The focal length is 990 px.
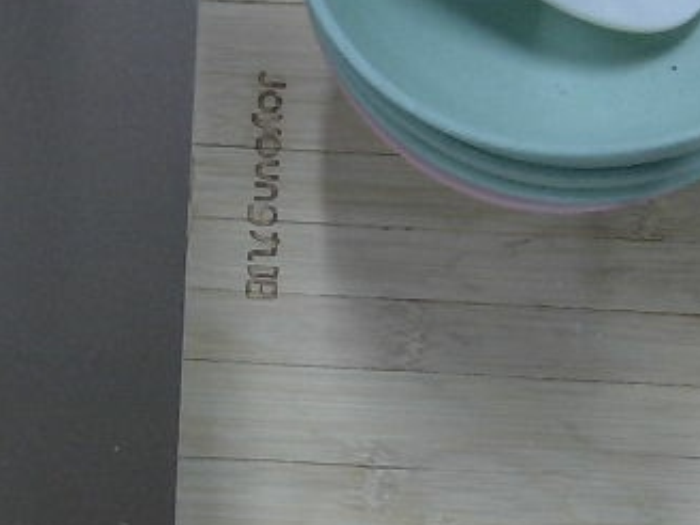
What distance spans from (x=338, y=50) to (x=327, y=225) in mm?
103

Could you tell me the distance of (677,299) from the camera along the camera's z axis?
0.31 metres

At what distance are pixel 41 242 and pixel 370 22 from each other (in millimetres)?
146

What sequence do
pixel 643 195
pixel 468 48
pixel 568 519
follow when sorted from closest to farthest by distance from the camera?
pixel 643 195, pixel 468 48, pixel 568 519

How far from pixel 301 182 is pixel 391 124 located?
0.276 feet

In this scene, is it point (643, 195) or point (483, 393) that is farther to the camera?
point (483, 393)

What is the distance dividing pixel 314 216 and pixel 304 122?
30 millimetres

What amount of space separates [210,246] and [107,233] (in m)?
0.04

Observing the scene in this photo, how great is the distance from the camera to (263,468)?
31.1 cm

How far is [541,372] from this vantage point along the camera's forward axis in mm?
311

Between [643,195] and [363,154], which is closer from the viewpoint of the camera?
[643,195]

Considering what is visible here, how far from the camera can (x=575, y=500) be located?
308 mm

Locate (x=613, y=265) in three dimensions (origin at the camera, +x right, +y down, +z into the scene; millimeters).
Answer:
(84, 1, 312)

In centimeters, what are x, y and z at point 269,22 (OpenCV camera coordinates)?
(-2.5, -7.5, 31.5)

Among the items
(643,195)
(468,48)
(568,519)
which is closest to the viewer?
(643,195)

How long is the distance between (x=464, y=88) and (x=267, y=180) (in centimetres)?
8.8

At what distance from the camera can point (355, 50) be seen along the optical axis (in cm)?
21.7

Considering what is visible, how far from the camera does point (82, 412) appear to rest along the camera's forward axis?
32.3 cm

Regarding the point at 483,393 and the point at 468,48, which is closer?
the point at 468,48

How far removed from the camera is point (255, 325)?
1.027 ft

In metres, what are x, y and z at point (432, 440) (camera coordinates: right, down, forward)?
(0.026, 0.057, 0.310)

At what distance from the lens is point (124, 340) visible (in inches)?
12.72

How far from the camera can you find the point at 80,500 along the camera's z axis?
0.32 meters
